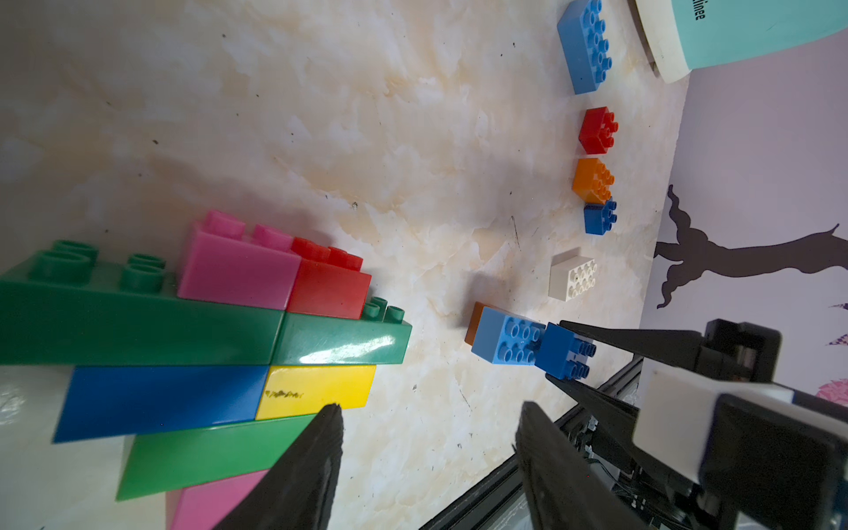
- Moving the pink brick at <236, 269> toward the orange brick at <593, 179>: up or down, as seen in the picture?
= up
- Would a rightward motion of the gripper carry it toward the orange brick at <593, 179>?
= Yes
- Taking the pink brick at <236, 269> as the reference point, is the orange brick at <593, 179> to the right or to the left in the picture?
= right
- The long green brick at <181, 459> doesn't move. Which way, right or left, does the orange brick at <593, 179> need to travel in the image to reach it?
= left
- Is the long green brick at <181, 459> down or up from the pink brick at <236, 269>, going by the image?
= down
